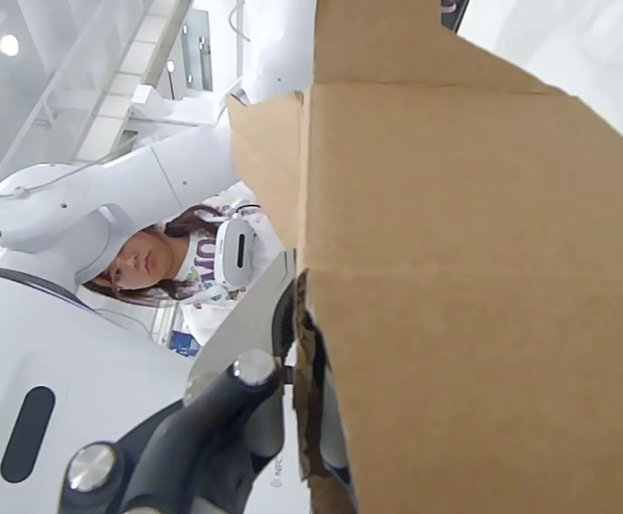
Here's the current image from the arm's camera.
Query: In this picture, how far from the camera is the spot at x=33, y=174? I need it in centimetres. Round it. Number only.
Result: 47
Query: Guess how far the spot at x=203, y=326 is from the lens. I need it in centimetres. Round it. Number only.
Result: 95
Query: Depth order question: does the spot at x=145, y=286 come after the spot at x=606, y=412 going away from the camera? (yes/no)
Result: yes
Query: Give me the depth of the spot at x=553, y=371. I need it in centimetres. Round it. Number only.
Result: 5
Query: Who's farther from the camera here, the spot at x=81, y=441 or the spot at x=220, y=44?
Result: spot at x=220, y=44
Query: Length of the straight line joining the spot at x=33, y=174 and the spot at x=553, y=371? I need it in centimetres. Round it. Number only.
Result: 55
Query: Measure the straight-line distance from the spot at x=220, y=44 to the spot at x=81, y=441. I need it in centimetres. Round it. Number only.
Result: 608
